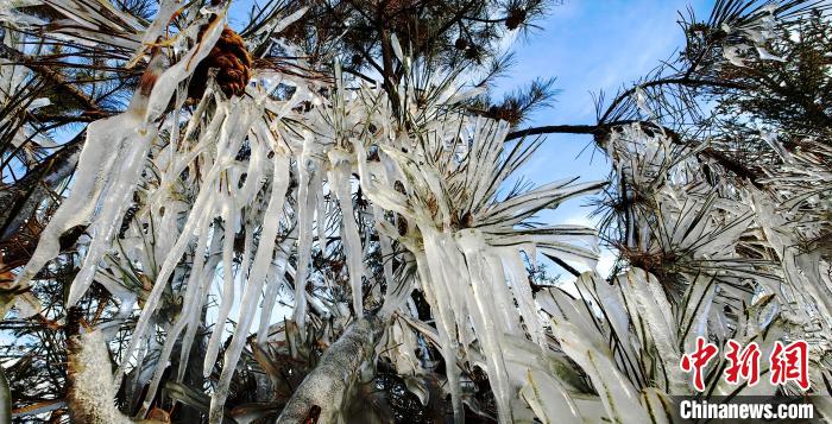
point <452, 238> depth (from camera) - 39 cm
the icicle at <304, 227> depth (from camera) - 41 cm
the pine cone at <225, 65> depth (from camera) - 38 cm
